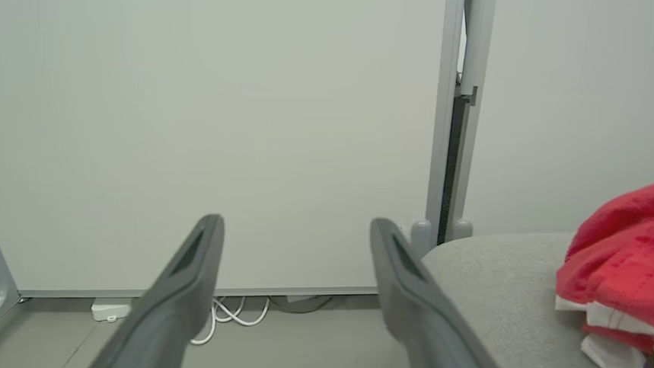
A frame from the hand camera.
Prompt: For my depth test, please say which of pixel [445, 77] and pixel [614, 294] is the farther object.
(1) pixel [614, 294]
(2) pixel [445, 77]
Response: (2) pixel [445, 77]

Prompt: How far off is pixel [633, 283] from pixel [614, 294]?
Response: 1.4 centimetres

Prompt: Estimate the real-world distance between pixel [445, 77] and pixel [428, 244].
(1) 7.8 centimetres
(2) 3.8 centimetres
(3) 16.0 centimetres
(4) 32.5 centimetres
Response: (4) 32.5 centimetres

Prompt: Would pixel [428, 244] be farther from the viewpoint than pixel [554, 33]?
(1) Yes
(2) No
Response: (1) Yes

Prompt: From where the camera is, is pixel [384, 366] the more distant one compared to pixel [633, 283]?
(1) Yes
(2) No
Response: (1) Yes

Prompt: Distance from camera to pixel [77, 212]: does it exceed 200 centimetres?
(1) Yes
(2) No
Response: (2) No

